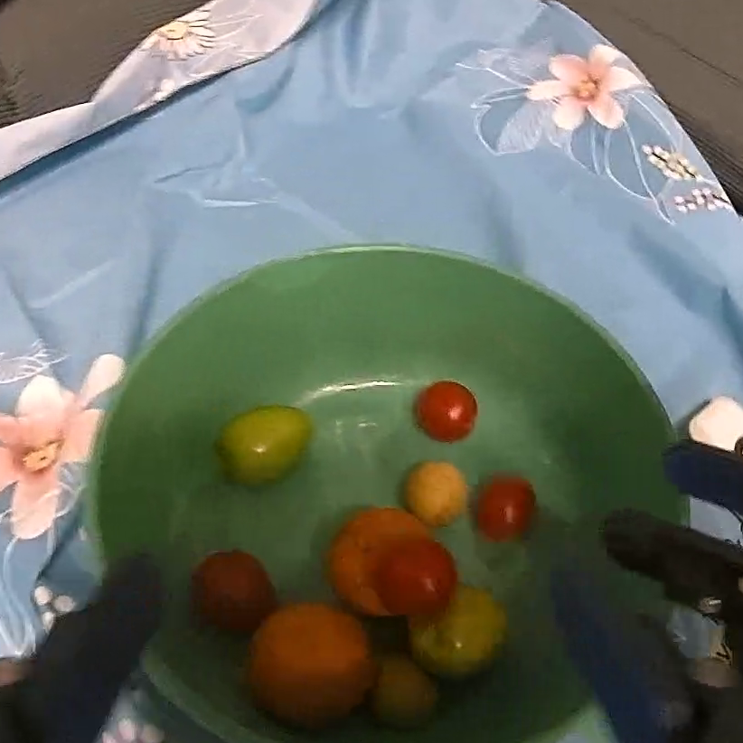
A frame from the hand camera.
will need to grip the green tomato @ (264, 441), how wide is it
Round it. 4cm
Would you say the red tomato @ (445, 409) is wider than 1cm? yes
